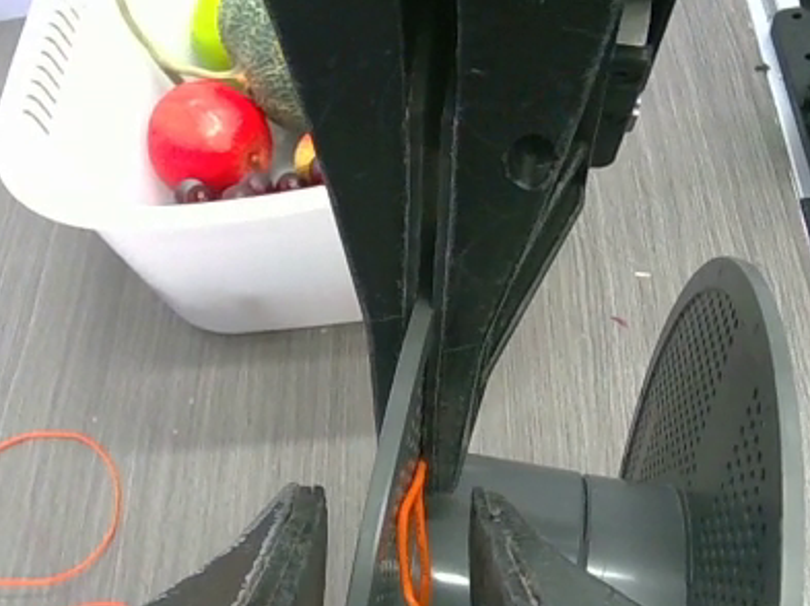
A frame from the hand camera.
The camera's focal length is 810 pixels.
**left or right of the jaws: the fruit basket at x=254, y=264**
Left, no doubt.

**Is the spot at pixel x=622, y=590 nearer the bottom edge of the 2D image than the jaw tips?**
Yes.

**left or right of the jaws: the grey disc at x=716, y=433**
Right, no doubt.

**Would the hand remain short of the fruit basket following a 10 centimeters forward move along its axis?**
yes

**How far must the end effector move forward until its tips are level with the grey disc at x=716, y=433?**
Looks like 2.6 centimeters.

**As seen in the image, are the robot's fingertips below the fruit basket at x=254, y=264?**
Yes.

